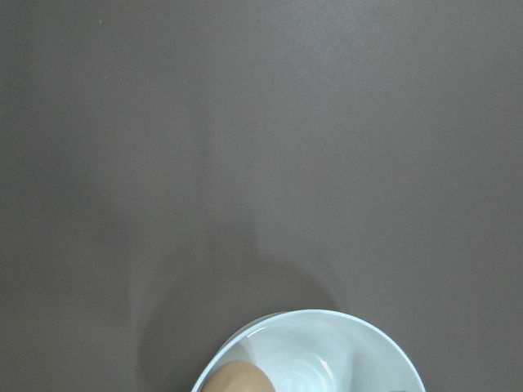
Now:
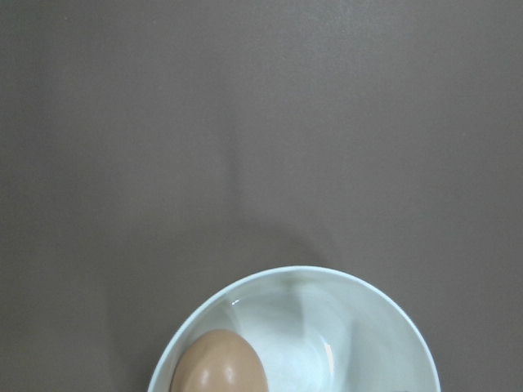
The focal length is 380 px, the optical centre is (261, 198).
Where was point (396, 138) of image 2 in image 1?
[395, 186]
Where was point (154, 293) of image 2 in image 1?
[179, 325]
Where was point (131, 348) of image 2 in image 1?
[158, 374]
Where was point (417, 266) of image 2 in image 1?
[411, 301]
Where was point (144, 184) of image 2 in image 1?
[171, 228]
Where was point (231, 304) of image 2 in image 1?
[247, 337]
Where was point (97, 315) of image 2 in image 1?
[128, 345]
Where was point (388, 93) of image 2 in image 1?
[388, 146]
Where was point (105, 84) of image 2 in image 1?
[138, 137]
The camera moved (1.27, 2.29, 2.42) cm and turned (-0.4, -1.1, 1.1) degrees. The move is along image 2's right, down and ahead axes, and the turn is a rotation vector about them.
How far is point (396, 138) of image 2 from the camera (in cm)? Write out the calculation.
Same point in image 1: (395, 186)
Lens distortion: small
Without the rotation = (395, 186) rotated by (0.4, 1.1, -1.1) degrees = (403, 181)
Shift in y = 181 - 138 = 43 px
Pixels from centre = 181 - 198 = -17 px
Depth = (focal length * move down - pixels from centre * move ahead) / shift = (380 * 2.29 - (-17) * 2.42) / 43 = (870.2 - (-41.14)) / 43 = 911.34 / 43 = 21.2 cm
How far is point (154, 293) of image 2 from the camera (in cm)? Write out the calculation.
Same point in image 1: (179, 325)
Lens distortion: small
Without the rotation = (179, 325) rotated by (0.4, 1.1, -1.1) degrees = (189, 323)
Shift in x = 189 - 154 = 35 px
Pixels from centre = 189 - 261 = -72 px
Depth = (focal length * move right - pixels from centre * move ahead) / shift = (380 * 1.27 - (-72) * 2.42) / 35 = (482.6 - (-174.24)) / 35 = 656.84 / 35 = 18.8 cm
